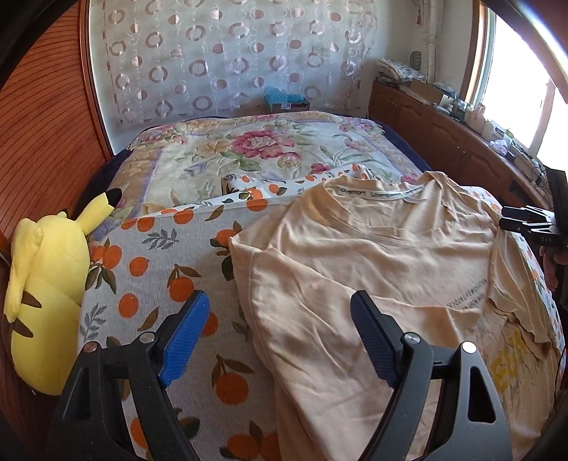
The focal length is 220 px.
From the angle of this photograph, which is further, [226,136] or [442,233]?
[226,136]

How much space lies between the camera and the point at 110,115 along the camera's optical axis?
3.869ft

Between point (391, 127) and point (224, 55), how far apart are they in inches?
57.62

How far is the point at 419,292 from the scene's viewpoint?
0.145 meters

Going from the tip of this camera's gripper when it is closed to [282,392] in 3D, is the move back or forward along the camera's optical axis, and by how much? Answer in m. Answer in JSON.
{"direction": "back", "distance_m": 0.031}

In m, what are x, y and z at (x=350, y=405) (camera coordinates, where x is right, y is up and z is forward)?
(0.041, -0.096, 0.094)

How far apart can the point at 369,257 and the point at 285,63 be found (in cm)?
180.7

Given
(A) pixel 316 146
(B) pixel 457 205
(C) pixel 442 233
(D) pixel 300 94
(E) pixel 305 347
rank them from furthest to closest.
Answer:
(D) pixel 300 94, (A) pixel 316 146, (B) pixel 457 205, (C) pixel 442 233, (E) pixel 305 347

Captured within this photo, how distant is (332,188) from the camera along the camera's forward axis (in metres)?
0.209

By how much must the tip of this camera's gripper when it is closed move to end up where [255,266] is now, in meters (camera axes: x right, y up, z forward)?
(-0.014, 0.017, 0.005)

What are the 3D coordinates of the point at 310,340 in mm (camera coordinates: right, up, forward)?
(18, -57, 113)

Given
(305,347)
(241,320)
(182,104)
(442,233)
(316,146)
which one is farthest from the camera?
(182,104)

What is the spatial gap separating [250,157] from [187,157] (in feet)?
0.789

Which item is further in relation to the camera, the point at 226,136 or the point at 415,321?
the point at 226,136

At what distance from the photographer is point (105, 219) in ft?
1.350

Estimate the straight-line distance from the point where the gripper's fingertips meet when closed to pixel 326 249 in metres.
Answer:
0.058

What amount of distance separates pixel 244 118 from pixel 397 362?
1.187 meters

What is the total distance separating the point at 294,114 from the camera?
41.95 inches

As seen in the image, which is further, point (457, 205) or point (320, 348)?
point (457, 205)

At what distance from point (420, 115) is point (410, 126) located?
0.142m

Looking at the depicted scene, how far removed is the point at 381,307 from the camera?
134 millimetres

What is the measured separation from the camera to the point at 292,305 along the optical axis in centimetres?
12.6

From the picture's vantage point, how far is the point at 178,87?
4.072 ft

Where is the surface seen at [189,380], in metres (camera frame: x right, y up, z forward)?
(-0.055, -0.088, 0.107)

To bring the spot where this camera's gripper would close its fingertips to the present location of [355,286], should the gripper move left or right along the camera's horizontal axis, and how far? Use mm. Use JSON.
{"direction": "right", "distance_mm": 55}

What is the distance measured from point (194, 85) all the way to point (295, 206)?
1.696m

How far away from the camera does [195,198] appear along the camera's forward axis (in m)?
0.567
